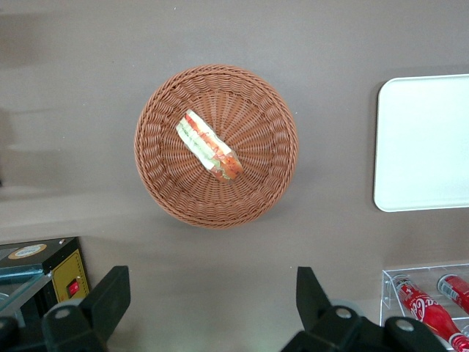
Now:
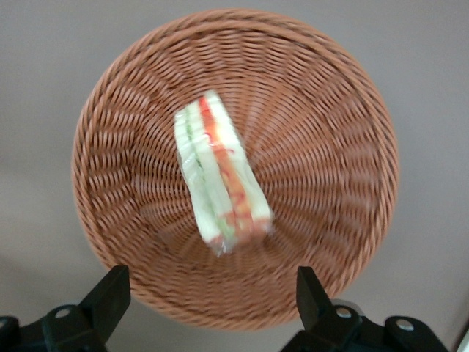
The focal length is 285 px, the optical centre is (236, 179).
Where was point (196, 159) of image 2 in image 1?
[194, 142]
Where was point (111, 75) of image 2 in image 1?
[141, 121]
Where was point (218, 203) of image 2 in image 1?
[209, 154]
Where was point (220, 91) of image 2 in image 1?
[193, 108]
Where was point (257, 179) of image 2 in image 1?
[229, 144]
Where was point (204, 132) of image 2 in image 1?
[193, 130]
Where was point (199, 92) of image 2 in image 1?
[183, 112]
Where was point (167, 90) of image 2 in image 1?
[167, 118]
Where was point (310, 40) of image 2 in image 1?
[223, 70]
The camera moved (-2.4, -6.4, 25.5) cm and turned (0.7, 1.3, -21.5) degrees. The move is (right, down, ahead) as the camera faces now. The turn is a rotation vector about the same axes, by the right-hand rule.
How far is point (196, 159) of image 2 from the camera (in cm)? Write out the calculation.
Match in image 1: (194, 142)
Lens distortion: small
Without the rotation = (194, 142) rotated by (-0.7, -1.3, 21.5) degrees = (203, 131)
Shift in y = 131 - 159 = -28 px
Pixels from centre = 131 - 179 = -48 px
Depth = (focal length * move down - pixels from centre * move ahead) / shift = (285 * (-6.4) - (-48) * 25.5) / (-28) = (-1824 - (-1224)) / (-28) = -600 / (-28) = 21.4 cm
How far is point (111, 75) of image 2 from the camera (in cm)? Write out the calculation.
Match in image 1: (141, 121)
Lens distortion: small
Without the rotation = (141, 121) rotated by (-0.7, -1.3, 21.5) degrees = (162, 92)
Shift in x = 162 - 111 = 51 px
Pixels from centre = 162 - 236 = -74 px
Depth = (focal length * move right - pixels from centre * move ahead) / shift = (285 * (-2.4) - (-74) * 25.5) / 51 = (-684 - (-1887)) / 51 = 1203 / 51 = 23.6 cm
